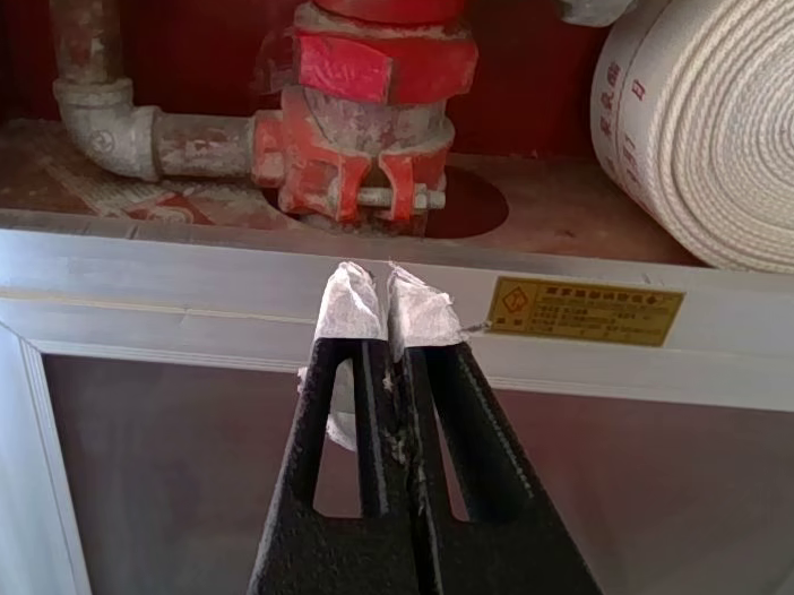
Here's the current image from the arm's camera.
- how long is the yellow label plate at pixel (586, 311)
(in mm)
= 95
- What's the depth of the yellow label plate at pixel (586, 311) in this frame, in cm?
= 37.2
